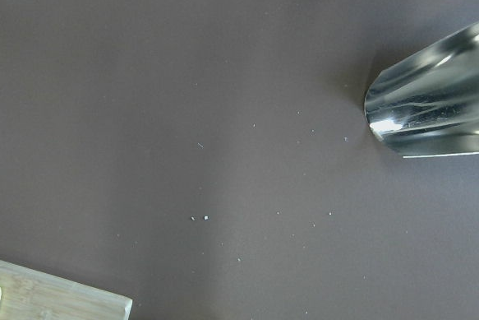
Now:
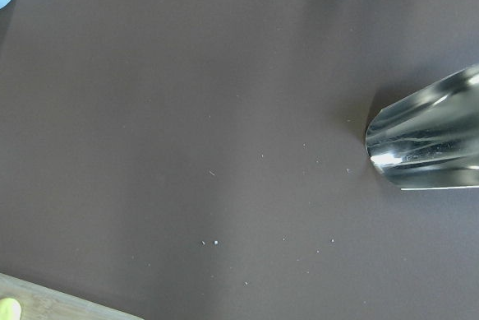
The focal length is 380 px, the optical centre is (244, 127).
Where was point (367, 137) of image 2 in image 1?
[366, 102]
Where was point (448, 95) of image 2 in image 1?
[452, 54]
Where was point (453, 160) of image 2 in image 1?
[457, 125]
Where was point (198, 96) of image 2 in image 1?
[184, 62]
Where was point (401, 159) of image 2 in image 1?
[402, 125]
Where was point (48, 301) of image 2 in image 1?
[30, 282]
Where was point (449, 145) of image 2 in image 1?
[455, 109]
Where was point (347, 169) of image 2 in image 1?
[345, 138]
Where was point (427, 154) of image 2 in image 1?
[430, 119]
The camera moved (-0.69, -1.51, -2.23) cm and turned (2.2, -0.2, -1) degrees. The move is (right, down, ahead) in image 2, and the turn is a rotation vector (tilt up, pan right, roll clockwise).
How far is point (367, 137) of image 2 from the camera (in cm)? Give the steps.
In image 1: (366, 102)
Lens distortion: small
Without the rotation = (366, 102) rotated by (-2.2, 0.2, 1) degrees = (368, 119)
Disparity in y = 119 - 137 = -18 px
Pixels from centre = 119 - 127 = -8 px
Depth = (focal length · move down - pixels from centre · move ahead) / disparity = (380 · (-1.51) - (-8) · (-2.23)) / (-18) = (-573.8 - 17.84) / (-18) = -591.64 / (-18) = 32.9 cm
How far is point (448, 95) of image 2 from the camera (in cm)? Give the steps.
In image 1: (452, 54)
Lens distortion: small
Without the rotation = (452, 54) rotated by (-2.2, 0.2, 1) degrees = (453, 73)
Disparity in y = 73 - 95 = -22 px
Pixels from centre = 73 - 127 = -54 px
Depth = (focal length · move down - pixels from centre · move ahead) / disparity = (380 · (-1.51) - (-54) · (-2.23)) / (-22) = (-573.8 - 120.42) / (-22) = -694.22 / (-22) = 31.6 cm
